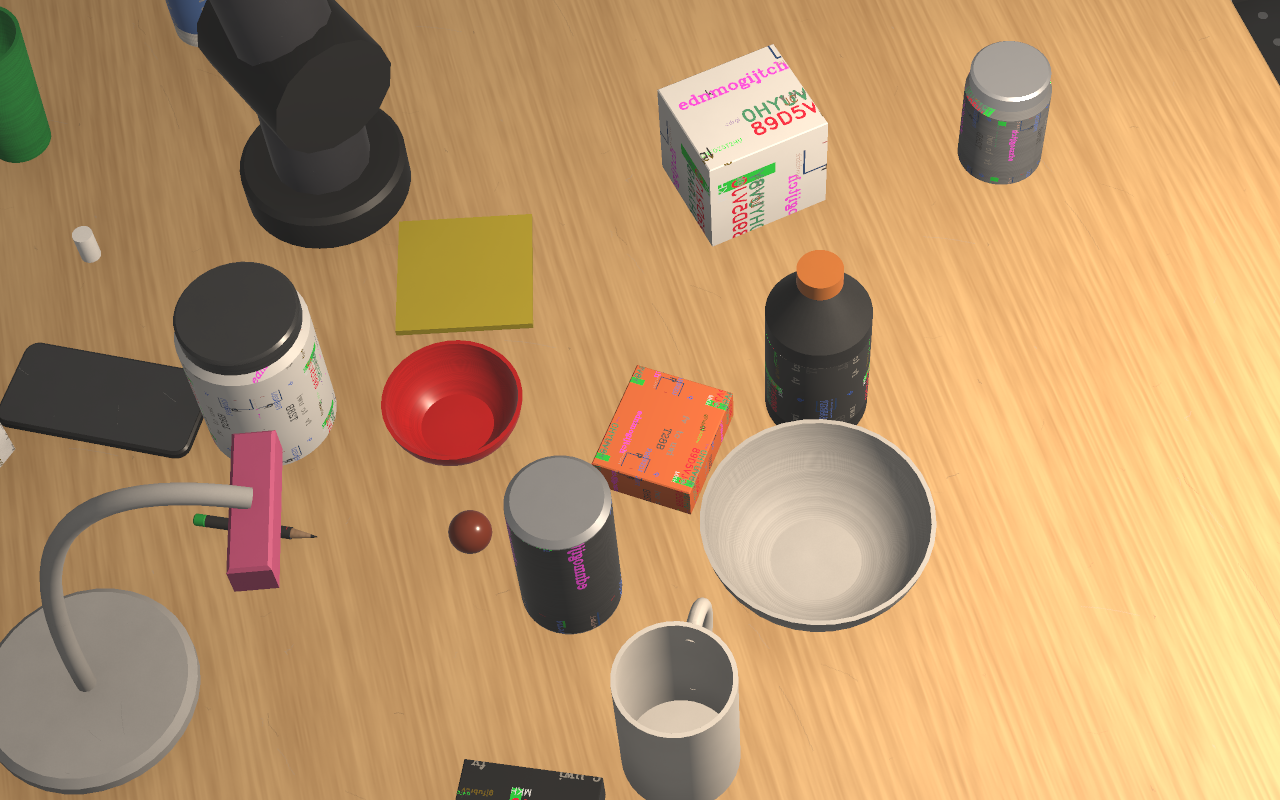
### What is the depth value of the box located at 664,438? (Unit: cm) Round it.
144

### Camera-to-bowl located at 817,524 range? (Unit: cm) Round it.
142

### Which one is more distant from the lens: the tile located at 465,275 or the can located at 564,543?
tile

### Tell me the distance between the bowl located at 817,524 and the box located at 664,438. (Unit: cm) Round it.
12

### For the spot at pixel 548,513 and the spot at pixel 634,362, which is farther from the camera?
spot at pixel 634,362

### Depth of the spot at pixel 998,142 from the viewer? (Unit: cm) Round it.
153

### Distance, the tile located at 465,275 to the spot at pixel 998,142? (Unit: cm) Round it.
39

### Of the two, the spot at pixel 871,12 and the spot at pixel 144,654, which one is farther back?
spot at pixel 871,12

